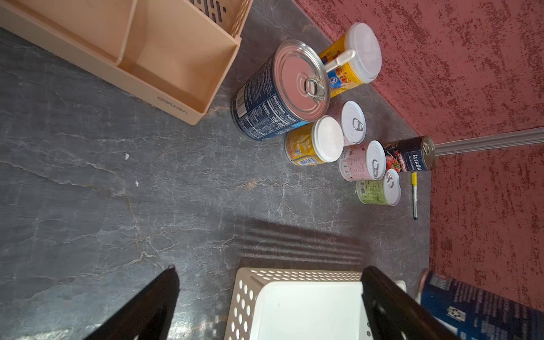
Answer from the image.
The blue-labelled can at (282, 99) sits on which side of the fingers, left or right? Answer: That's right.
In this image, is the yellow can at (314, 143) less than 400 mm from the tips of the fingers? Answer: yes
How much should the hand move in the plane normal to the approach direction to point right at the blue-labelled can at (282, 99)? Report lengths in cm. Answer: It's 1.3 cm right and 5.9 cm up.
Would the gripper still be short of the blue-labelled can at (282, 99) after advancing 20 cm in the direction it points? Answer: no
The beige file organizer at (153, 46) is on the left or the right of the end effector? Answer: From what I can see, left.
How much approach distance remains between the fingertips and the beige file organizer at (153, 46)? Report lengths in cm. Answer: 19.4 cm.
